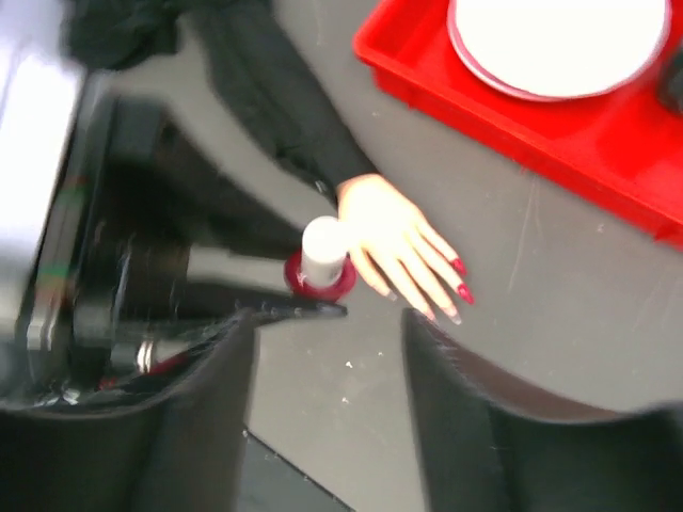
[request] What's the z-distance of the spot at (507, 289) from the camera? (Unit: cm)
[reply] About 43.1 cm from the camera.
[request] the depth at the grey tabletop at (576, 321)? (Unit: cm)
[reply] Depth: 41.5 cm.
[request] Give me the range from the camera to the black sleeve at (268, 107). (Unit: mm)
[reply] The depth is 486 mm.
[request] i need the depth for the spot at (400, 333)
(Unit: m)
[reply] 0.436 m or so.
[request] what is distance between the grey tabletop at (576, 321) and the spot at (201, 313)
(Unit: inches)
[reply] ~15.6 in
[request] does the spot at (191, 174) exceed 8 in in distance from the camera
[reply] no
